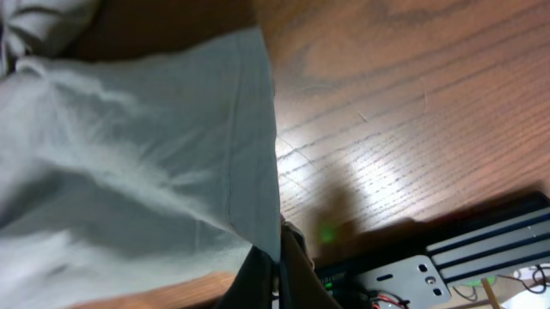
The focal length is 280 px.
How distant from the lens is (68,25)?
22.4 centimetres

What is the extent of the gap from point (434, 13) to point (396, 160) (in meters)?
0.113

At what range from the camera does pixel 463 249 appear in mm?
252

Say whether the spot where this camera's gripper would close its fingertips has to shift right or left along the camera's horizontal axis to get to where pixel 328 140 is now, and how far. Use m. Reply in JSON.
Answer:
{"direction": "right", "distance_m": 0.048}

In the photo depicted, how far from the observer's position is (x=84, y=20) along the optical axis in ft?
0.730

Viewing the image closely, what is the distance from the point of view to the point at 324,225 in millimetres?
281

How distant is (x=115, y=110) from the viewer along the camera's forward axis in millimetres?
235

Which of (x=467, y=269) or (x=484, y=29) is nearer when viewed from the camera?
(x=484, y=29)

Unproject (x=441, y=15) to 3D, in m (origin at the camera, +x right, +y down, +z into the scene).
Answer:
(0.115, -0.094, 0.188)

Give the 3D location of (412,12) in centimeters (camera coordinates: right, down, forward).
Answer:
(9.6, -9.7, 19.0)

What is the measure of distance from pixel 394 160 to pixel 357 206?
56 mm

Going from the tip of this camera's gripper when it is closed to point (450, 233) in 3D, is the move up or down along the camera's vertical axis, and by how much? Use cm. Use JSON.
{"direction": "down", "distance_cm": 4.0}

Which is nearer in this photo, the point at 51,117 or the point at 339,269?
the point at 51,117

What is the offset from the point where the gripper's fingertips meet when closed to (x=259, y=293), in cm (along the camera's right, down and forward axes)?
(-0.2, -0.5, -3.7)

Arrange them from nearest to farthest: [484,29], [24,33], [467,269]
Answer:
[484,29]
[24,33]
[467,269]

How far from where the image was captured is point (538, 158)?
8.69 inches

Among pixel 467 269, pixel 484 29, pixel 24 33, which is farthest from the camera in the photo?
pixel 467 269

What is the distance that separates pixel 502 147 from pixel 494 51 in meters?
0.078

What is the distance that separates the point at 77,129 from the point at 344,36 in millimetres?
234

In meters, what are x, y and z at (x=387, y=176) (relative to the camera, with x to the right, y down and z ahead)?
(0.102, 0.021, 0.247)

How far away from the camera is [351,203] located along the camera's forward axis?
265 mm

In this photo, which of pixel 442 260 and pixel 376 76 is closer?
pixel 376 76

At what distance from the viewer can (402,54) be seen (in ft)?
0.663

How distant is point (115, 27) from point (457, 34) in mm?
258

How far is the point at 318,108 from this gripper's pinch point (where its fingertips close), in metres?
0.157

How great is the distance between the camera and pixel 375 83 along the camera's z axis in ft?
0.701

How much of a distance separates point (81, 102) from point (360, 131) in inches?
9.33
